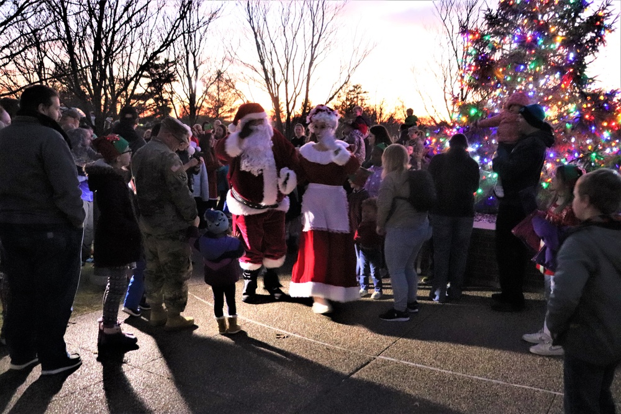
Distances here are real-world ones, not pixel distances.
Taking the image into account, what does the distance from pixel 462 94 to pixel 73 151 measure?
8.54m

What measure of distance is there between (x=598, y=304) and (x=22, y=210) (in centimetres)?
354

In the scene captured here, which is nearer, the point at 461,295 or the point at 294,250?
the point at 461,295

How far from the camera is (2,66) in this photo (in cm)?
680

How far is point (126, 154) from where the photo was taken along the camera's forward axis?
14.0 ft

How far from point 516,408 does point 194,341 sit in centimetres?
264

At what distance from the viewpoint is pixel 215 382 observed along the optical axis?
11.9ft

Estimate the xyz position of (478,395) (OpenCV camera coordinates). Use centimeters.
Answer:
(115, 129, 343)

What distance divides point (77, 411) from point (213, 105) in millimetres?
23294

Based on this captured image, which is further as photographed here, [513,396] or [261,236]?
[261,236]

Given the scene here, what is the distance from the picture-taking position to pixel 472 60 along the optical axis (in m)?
9.45

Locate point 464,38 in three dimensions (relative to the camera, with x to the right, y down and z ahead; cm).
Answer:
(296, -324, 967)

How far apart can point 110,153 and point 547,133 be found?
13.6 feet

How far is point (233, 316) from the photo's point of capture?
4.54m

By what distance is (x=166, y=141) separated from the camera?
14.7 ft

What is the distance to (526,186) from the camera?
16.6 ft

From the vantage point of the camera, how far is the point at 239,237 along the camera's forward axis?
19.0 feet

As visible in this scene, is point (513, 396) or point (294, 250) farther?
point (294, 250)

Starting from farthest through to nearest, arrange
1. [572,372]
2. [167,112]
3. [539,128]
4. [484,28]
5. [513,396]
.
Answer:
[167,112] > [484,28] > [539,128] > [513,396] > [572,372]

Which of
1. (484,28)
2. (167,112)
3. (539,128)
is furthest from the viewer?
(167,112)

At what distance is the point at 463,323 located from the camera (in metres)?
4.94

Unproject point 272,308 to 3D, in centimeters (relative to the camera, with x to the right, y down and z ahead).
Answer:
(-42, 110, 546)

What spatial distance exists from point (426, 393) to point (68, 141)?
314 cm
